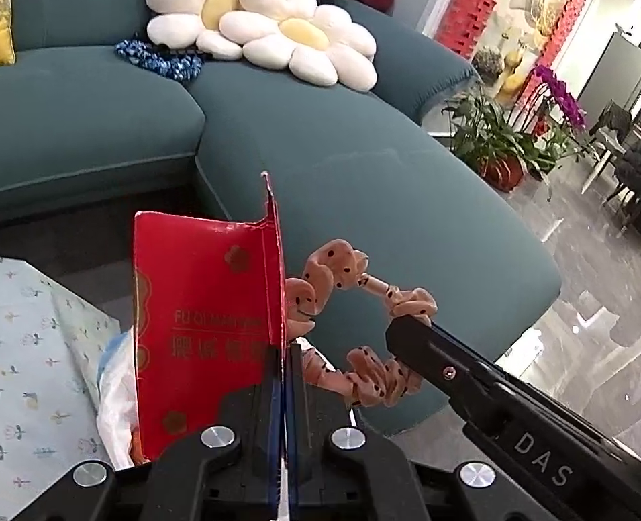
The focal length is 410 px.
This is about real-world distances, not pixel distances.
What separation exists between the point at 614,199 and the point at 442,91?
11.818 feet

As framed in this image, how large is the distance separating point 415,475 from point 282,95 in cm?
106.7

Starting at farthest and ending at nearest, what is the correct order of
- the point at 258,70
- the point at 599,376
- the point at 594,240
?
1. the point at 594,240
2. the point at 599,376
3. the point at 258,70

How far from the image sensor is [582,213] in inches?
117.84

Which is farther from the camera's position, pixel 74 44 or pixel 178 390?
pixel 74 44

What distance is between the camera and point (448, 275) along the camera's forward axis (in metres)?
0.760

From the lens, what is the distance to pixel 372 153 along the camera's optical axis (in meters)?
0.939

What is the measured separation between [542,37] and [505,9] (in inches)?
23.72

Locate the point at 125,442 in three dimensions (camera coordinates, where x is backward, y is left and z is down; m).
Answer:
(-0.317, 0.172, 0.167)

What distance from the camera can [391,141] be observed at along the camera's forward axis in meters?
1.039

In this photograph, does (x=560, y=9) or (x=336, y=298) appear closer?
(x=336, y=298)

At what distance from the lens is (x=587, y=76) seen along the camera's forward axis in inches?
147.96

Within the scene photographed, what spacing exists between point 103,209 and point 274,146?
59.9cm

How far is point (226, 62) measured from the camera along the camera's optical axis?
109.9cm

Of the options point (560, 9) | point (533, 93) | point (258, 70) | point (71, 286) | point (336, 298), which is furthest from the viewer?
point (533, 93)

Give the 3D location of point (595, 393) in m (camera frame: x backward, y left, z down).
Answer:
(-1.488, -1.244, 0.599)

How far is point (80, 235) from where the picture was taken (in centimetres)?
100.0

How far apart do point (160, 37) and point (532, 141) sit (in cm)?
201.1

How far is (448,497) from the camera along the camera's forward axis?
0.232 ft

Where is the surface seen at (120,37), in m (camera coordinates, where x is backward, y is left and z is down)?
(-1.028, 0.603, -0.689)

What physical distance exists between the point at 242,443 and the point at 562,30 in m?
3.060

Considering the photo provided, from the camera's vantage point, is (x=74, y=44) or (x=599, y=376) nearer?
(x=74, y=44)

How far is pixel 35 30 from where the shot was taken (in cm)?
83.5
